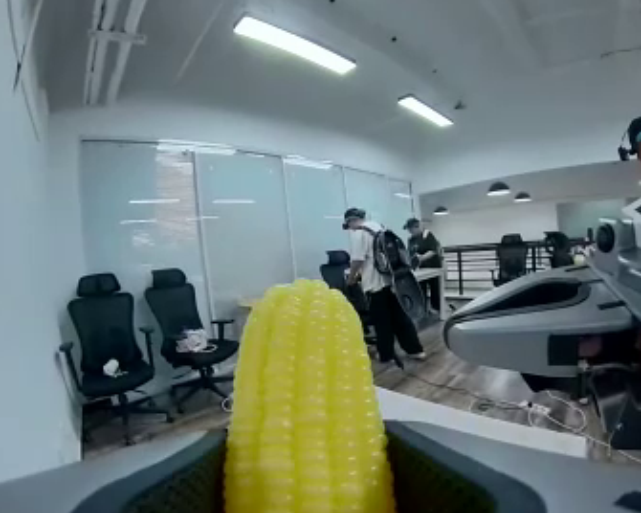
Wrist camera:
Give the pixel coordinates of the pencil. I'd need a view that shows the pencil, and this one doesn't.
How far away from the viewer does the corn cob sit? 5 cm
